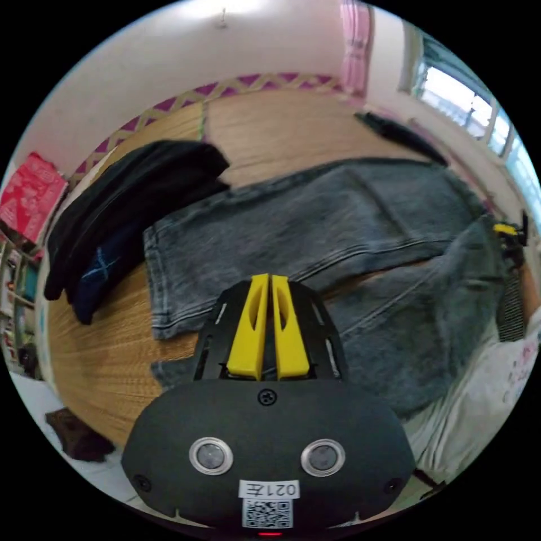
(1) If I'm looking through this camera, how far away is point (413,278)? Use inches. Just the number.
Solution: 7.0
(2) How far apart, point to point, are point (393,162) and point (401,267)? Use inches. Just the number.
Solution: 13.4
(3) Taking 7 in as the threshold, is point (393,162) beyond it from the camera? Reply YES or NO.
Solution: YES
